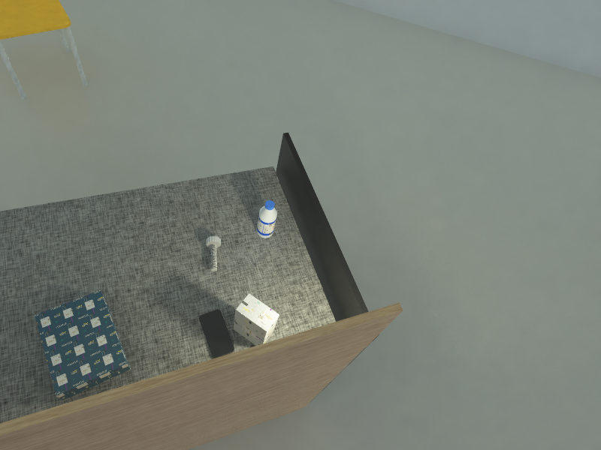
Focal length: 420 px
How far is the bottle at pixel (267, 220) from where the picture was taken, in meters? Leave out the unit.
1.38
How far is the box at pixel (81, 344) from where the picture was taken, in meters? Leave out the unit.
1.13
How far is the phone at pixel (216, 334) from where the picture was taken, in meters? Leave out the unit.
1.26
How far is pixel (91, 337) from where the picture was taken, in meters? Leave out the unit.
1.15
